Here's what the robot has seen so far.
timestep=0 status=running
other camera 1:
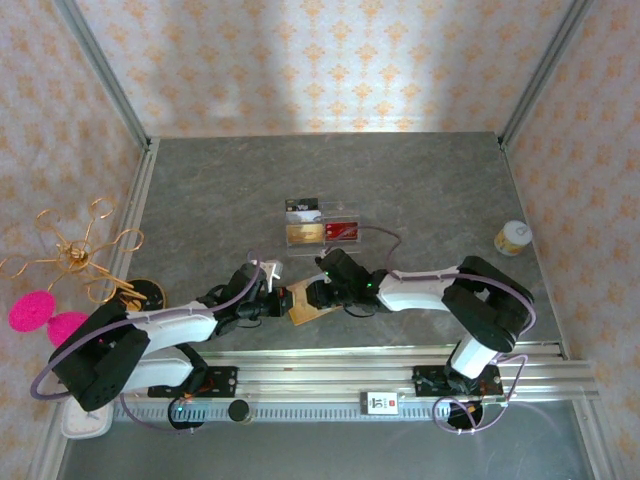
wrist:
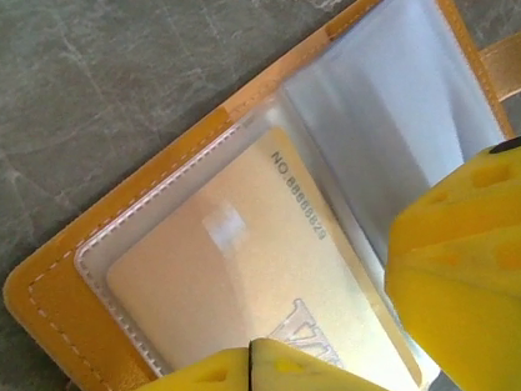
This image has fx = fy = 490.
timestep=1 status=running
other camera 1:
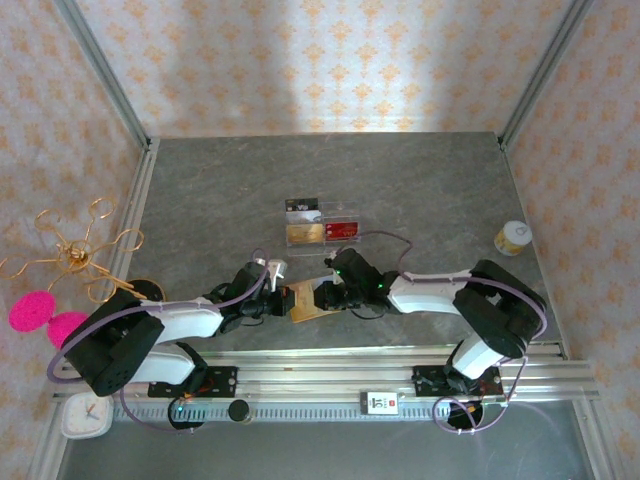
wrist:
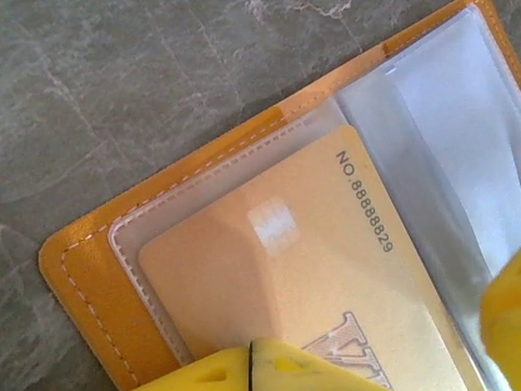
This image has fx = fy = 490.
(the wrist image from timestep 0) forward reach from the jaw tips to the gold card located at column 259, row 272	1.9 cm
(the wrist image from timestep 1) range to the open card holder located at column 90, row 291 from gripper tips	3.5 cm
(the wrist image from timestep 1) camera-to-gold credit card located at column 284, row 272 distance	9.9 cm
